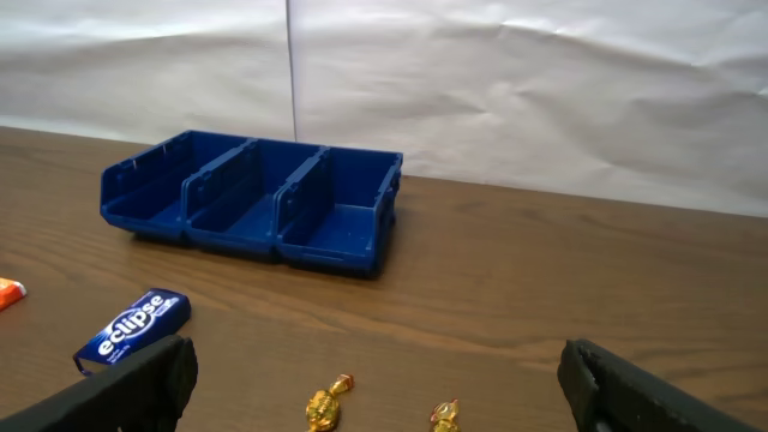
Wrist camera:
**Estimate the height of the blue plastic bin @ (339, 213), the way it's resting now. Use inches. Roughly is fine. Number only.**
3

